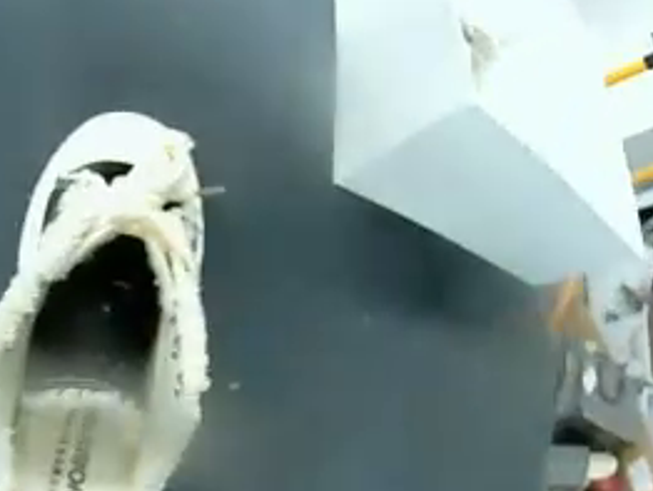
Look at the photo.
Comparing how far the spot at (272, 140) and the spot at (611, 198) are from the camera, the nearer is the spot at (272, 140).
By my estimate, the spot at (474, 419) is forty-four centimetres from the camera.
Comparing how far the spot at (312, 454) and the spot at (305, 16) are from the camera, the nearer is the spot at (312, 454).
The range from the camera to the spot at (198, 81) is thirty-six centimetres.
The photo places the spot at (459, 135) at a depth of thirty-four centimetres.
